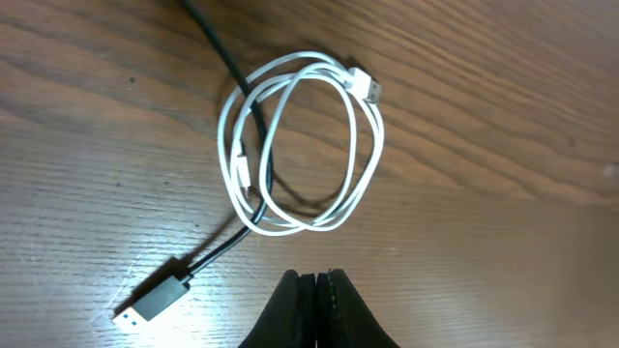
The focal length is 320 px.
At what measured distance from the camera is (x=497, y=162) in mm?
260

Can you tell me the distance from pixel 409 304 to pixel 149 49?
0.254 m

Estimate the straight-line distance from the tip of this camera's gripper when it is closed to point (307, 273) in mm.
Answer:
119

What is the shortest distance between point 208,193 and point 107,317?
0.084 meters

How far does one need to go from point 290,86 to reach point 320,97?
28 mm

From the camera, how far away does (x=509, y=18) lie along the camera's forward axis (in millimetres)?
228

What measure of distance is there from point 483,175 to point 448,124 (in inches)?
2.45

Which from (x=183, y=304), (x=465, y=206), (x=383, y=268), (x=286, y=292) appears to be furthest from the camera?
(x=465, y=206)

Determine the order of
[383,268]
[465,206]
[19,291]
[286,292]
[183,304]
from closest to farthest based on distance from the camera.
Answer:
[286,292] < [19,291] < [183,304] < [383,268] < [465,206]

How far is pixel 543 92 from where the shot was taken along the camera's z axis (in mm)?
262

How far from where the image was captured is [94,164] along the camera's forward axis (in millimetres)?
147

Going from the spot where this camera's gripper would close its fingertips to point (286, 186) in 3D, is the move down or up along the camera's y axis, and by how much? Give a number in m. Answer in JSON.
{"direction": "up", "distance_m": 0.027}

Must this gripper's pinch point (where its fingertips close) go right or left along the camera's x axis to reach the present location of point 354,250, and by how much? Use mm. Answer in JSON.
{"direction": "right", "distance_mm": 31}

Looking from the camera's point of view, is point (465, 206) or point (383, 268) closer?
point (383, 268)

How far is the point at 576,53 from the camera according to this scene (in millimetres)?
268

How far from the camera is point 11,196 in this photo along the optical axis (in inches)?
5.41

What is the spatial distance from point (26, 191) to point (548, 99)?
36.2 cm

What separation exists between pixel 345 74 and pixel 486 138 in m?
0.141

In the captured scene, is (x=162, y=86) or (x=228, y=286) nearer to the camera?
(x=162, y=86)

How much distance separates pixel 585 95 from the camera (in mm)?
287

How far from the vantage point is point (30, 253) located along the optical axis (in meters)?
0.145

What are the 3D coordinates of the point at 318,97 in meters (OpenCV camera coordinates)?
(0.004, -0.045, 0.183)

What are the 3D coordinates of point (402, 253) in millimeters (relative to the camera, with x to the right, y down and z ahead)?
(69, 61, 240)

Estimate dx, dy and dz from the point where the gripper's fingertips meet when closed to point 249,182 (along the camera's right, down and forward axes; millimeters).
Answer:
(-34, -29, 79)

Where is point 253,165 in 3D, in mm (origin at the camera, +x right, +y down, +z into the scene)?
(-33, -5, 178)

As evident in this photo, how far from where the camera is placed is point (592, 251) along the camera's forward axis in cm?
36.3

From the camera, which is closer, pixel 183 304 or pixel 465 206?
pixel 183 304
